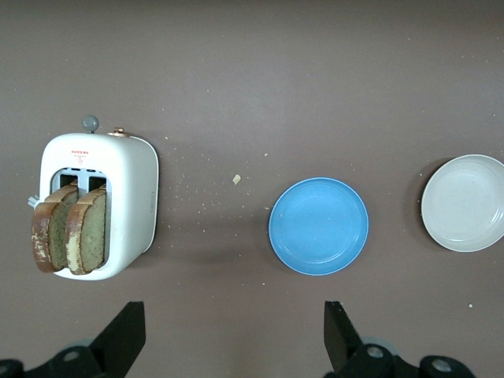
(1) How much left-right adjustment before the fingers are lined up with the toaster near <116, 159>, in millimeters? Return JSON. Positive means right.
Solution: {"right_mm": -191}
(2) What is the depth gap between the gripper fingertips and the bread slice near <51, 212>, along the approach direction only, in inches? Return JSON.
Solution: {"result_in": 8.6}
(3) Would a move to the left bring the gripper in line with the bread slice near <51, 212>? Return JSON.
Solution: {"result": true}
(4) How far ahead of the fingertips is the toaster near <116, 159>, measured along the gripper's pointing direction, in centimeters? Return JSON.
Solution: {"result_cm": 28.4}
